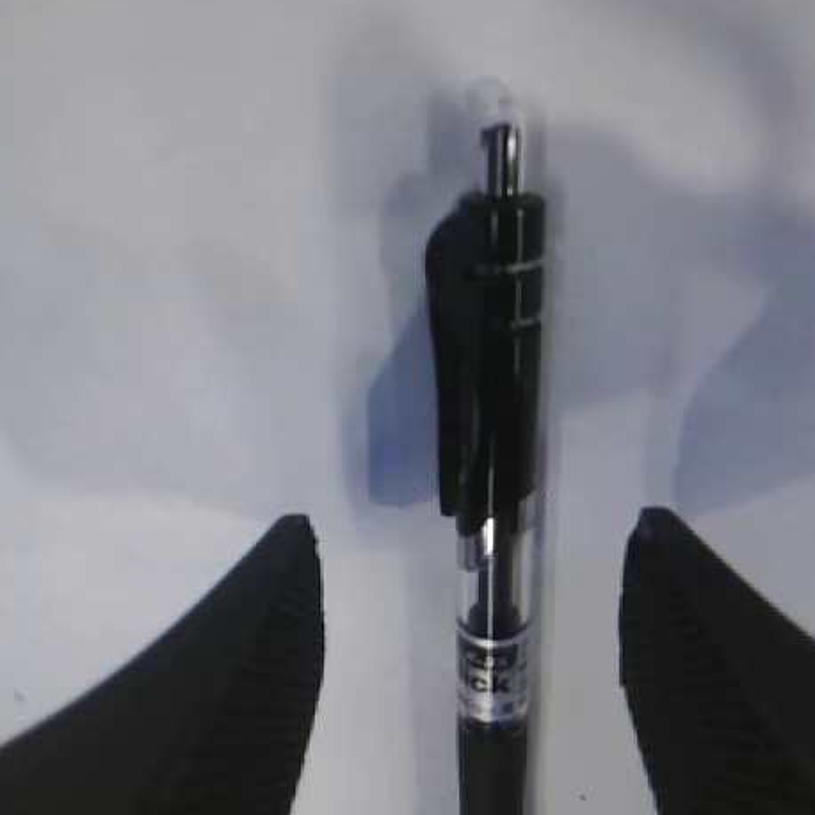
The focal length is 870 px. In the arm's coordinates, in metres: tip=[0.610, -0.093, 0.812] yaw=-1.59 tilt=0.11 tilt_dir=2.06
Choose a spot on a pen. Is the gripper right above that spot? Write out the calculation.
Pen: at (493, 495)
Where the gripper would land: (465, 518)
Offset right in the picture ≈ 0.004 m
Offset up in the picture ≈ 0.004 m
Picture right, in the arm's axes = (cos(yaw), sin(yaw)) = (cos(-1.59), sin(-1.59)) = (-0.019, -1.000)
Picture up, in the arm's axes = (-sin(yaw), cos(yaw)) = (1.000, -0.019)
Move = offset right · picture right + offset up · picture up = 0.004 · (-0.019, -1.000) + 0.004 · (1.000, -0.019) = (0.004, -0.004) m
Target = tip + move = (0.610, -0.093) + (0.004, -0.004) = (0.614, -0.097) m
Length of the move = √(0.004² + (-0.004)²) = 0.006 m
Lined up (within 0.02 m)? 0.006 < 0.02, so yes
